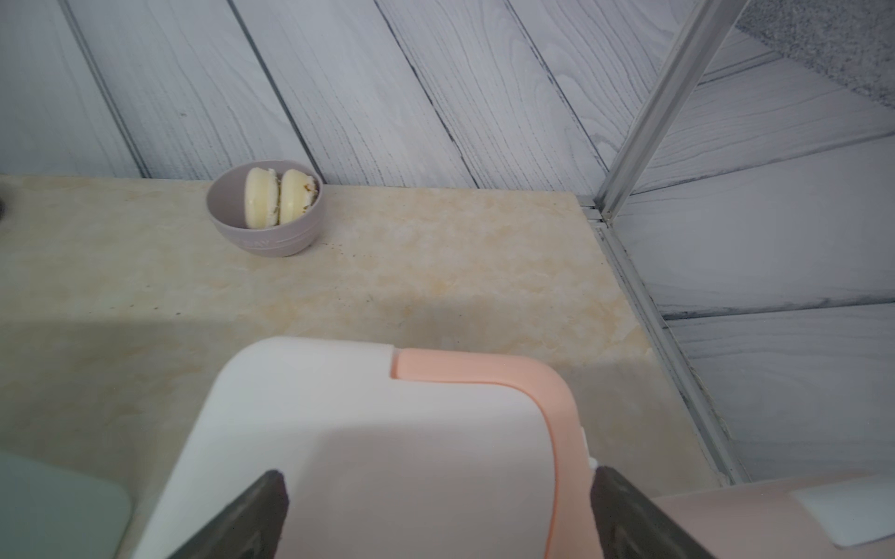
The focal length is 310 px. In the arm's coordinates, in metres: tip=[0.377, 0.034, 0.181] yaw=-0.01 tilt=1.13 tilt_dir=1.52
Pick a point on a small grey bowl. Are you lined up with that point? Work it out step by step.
Small grey bowl: at (284, 239)
Where the gripper would land if lowered straight down: (424, 523)
Offset right in the image ≈ -0.152 m
Offset up in the image ≈ 0.216 m
Image right, in the arm's axes = (cos(yaw), sin(yaw)) = (cos(-0.01), sin(-0.01)) = (1.000, -0.010)
Image up, in the arm's axes = (-sin(yaw), cos(yaw)) = (0.010, 1.000)
Move = offset right · image right + offset up · image up = -0.152 · (1.000, -0.010) + 0.216 · (0.010, 1.000) = (-0.150, 0.218) m
New position = tip + move = (0.377, 0.034) + (-0.150, 0.218) = (0.227, 0.252) m
Length of the move = √((-0.150)² + 0.218²) = 0.265 m
Lined up (within 0.02 m)? 0.265 ≥ 0.02, so no
